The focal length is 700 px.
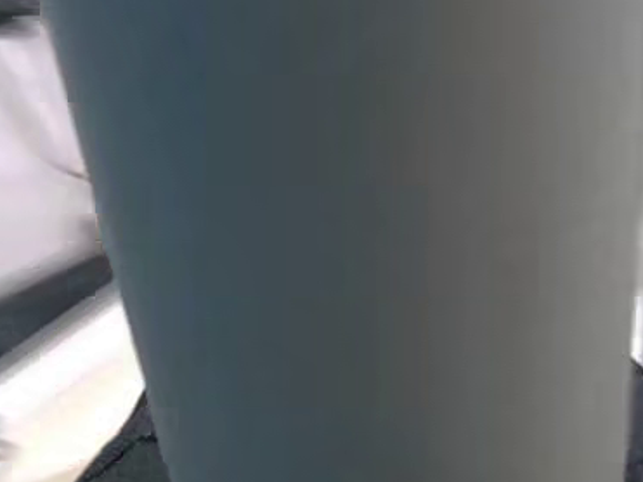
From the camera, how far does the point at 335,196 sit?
0.153 ft

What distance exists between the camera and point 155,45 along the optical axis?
46 millimetres

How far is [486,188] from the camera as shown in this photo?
46mm

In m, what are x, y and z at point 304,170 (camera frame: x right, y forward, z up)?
(-0.001, 0.046, 0.005)

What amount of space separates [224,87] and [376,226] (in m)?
0.013

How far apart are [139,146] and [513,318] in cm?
2.9

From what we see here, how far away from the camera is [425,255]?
4.8 centimetres

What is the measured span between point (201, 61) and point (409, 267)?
19mm

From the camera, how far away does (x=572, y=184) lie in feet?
0.157

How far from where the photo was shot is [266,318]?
0.051 meters

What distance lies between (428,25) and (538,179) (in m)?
0.013

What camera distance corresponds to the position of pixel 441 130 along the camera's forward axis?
45mm

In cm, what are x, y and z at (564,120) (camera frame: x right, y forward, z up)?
(1.6, 4.6, 0.8)

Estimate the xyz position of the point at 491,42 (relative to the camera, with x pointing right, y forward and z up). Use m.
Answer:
(0.010, 0.043, 0.012)

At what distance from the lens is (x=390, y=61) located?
1.69 inches

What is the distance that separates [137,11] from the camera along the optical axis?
4.5 cm
